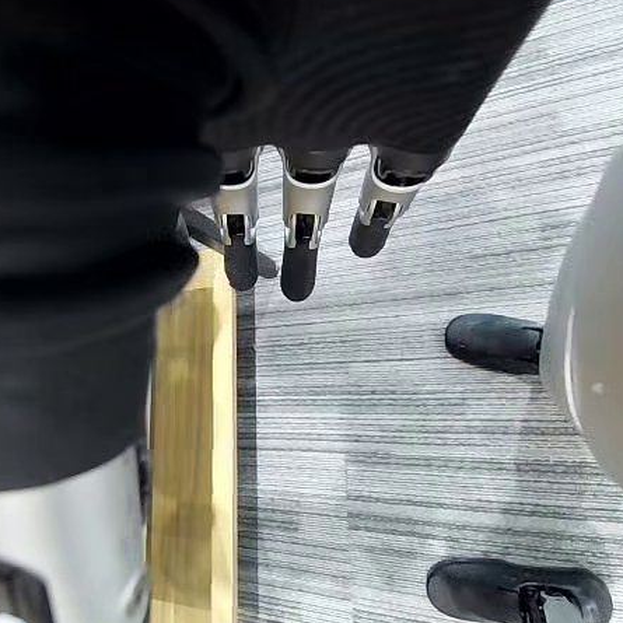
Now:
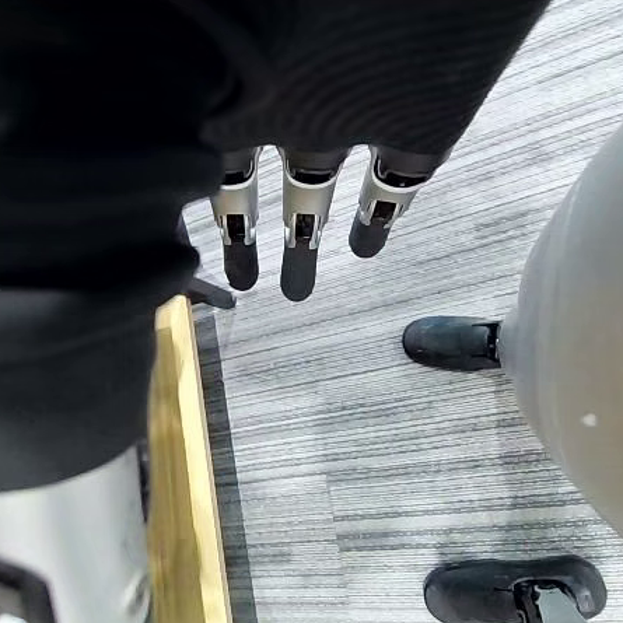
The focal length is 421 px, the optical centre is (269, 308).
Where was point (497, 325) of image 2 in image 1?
[543, 330]
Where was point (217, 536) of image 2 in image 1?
[233, 498]
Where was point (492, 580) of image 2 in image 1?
[497, 579]
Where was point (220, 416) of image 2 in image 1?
[249, 382]
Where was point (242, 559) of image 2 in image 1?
[252, 520]
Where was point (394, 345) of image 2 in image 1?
[435, 336]
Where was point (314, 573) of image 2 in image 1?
[320, 545]
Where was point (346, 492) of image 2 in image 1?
[364, 473]
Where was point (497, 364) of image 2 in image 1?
[538, 370]
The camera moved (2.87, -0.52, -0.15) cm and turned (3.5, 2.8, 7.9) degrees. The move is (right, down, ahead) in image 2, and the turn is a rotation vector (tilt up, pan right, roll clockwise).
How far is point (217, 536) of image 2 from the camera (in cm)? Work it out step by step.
In image 1: (233, 498)
Lens distortion: small
Without the rotation = (233, 498) rotated by (-3.5, -2.8, -7.9) degrees = (240, 535)
Shift in x = 240 - 217 = 23 px
Pixels from centre = 240 - 269 = -29 px
Depth = (focal length · move right - pixels from centre · move ahead) / shift = (421 · 2.87 - (-29) · (-0.15)) / 23 = (1208.27 - 4.35) / 23 = 1203.92 / 23 = 52.3 cm
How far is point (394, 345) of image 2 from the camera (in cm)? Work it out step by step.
In image 1: (435, 336)
Lens distortion: small
Without the rotation = (435, 336) rotated by (-3.5, -2.8, -7.9) degrees = (416, 340)
Shift in x = 416 - 394 = 22 px
Pixels from centre = 416 - 269 = 147 px
Depth = (focal length · move right - pixels from centre · move ahead) / shift = (421 · 2.87 - 147 · (-0.15)) / 22 = (1208.27 - (-22.05)) / 22 = 1230.32 / 22 = 55.9 cm
